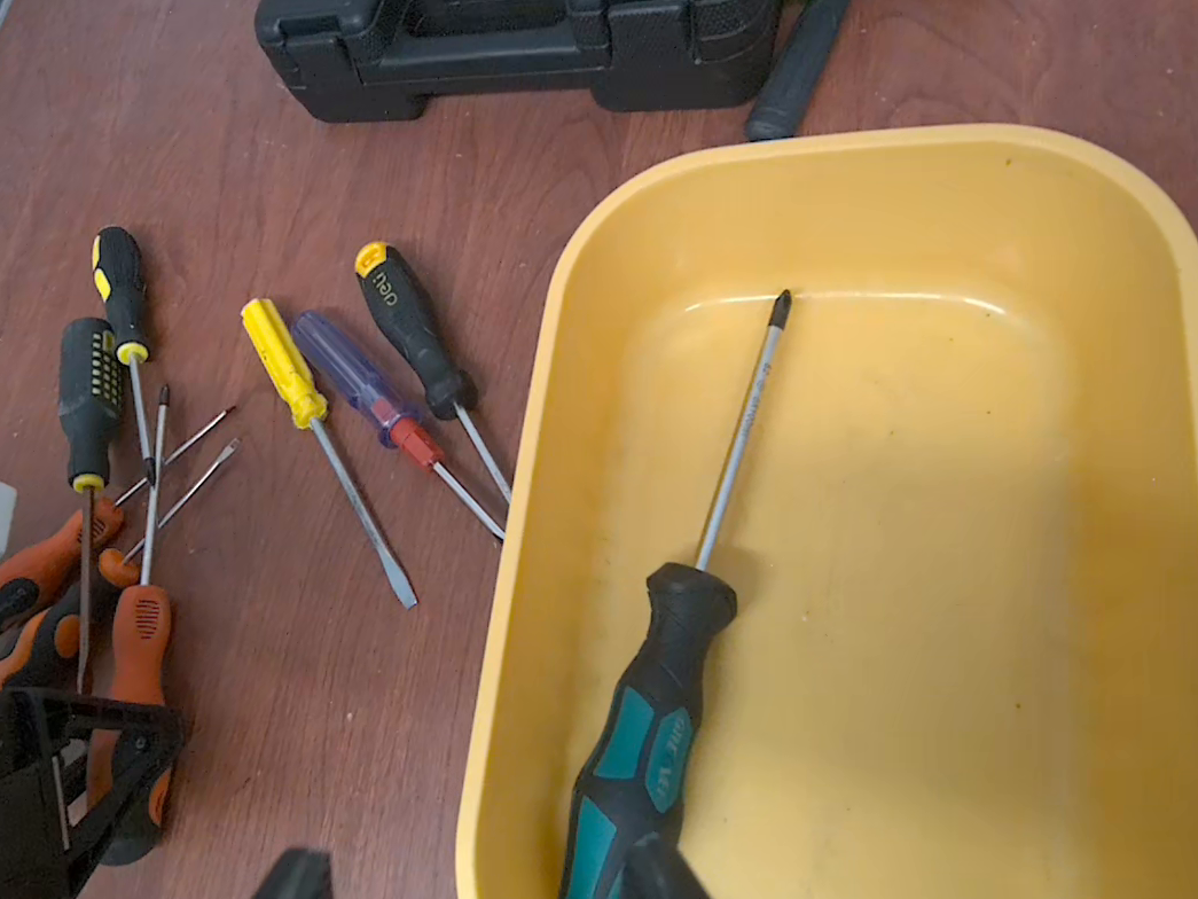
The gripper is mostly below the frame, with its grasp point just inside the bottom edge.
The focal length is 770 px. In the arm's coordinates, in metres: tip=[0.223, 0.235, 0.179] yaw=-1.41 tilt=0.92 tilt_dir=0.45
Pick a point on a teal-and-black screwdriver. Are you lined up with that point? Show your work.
Teal-and-black screwdriver: pixel (628, 797)
Going straight down, the gripper lands at: (682, 842)
Offset right in the picture ~ -0.009 m
Offset up in the picture ~ 0.013 m
Picture right, in the arm's axes = (cos(yaw), sin(yaw)) = (cos(-1.41), sin(-1.41)) = (0.160, -0.987)
Picture up, in the arm's axes = (-sin(yaw), cos(yaw)) = (0.987, 0.160)
Move = offset right * picture right + offset up * picture up = -0.009 * (0.160, -0.987) + 0.013 * (0.987, 0.160) = (0.011, 0.011) m
Goal = tip + move = (0.223, 0.235) + (0.011, 0.011) = (0.234, 0.246) m
Length of the move = sqrt(0.011**2 + 0.011**2) = 0.016 m
Lined up (within 0.02 m)? 0.016 < 0.02, so yes
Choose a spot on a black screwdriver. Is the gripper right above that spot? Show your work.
Black screwdriver: pixel (399, 305)
Going straight down, the gripper lands at: (682, 842)
Offset right in the picture ~ -0.099 m
Offset up in the picture ~ 0.195 m
Picture right, in the arm's axes = (cos(yaw), sin(yaw)) = (cos(-1.41), sin(-1.41)) = (0.160, -0.987)
Picture up, in the arm's axes = (-sin(yaw), cos(yaw)) = (0.987, 0.160)
Move = offset right * picture right + offset up * picture up = -0.099 * (0.160, -0.987) + 0.195 * (0.987, 0.160) = (0.177, 0.129) m
Goal = tip + move = (0.223, 0.235) + (0.177, 0.129) = (0.400, 0.364) m
Length of the move = sqrt(0.177**2 + 0.129**2) = 0.219 m
Lined up (within 0.02 m)? 0.219 >= 0.02, so no
